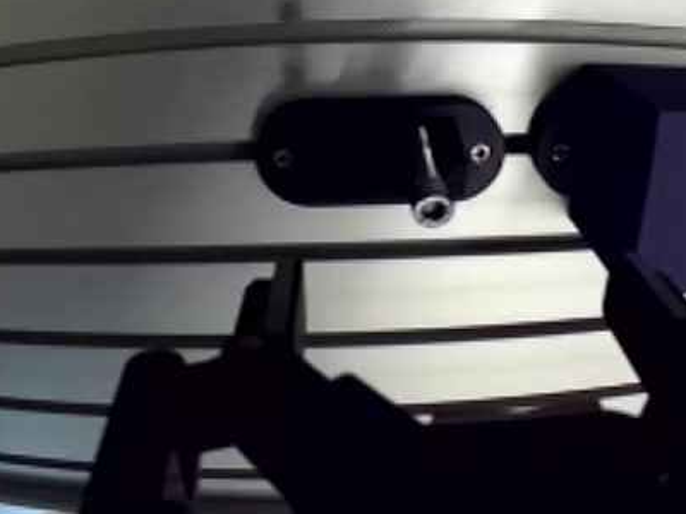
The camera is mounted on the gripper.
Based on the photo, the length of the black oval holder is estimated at 104 mm.
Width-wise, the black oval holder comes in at 45 mm.
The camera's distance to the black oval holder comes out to 264 mm.
